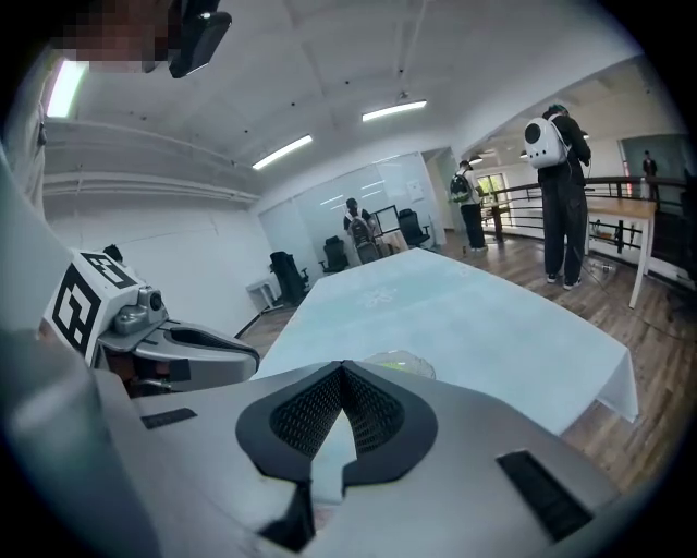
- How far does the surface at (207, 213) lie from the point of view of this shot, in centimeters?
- The depth is 237.4 centimeters.
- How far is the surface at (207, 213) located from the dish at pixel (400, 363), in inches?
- approx 145.8 inches
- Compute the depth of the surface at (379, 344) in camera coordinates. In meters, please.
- Around 0.383 meters.
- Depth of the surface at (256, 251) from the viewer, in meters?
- Depth: 3.465 meters.
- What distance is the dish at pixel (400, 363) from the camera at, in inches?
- Roughly 10.8 inches from the viewpoint.
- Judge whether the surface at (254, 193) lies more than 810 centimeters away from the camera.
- no
